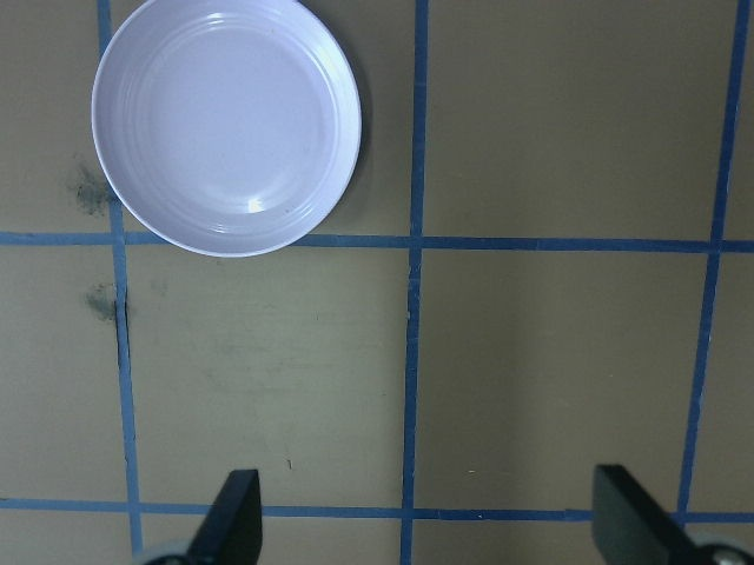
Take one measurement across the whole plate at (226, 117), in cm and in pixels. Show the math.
Real size: about 19.7 cm
Opposite edges: (93, 128), (359, 128)
Size in pixels = 359 - 93 = 266 px
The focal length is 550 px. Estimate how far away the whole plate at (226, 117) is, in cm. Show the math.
Distance = focal length * real size / size in pixels = 550 * 19.7 / 266 = 40.7 cm
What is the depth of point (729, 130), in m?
0.419
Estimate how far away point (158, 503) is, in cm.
47.6
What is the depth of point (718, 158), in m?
0.423
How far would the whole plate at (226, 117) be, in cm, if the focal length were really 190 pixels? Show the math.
Distance = focal length * real size / size in pixels = 190 * 19.7 / 266 = 14.1 cm
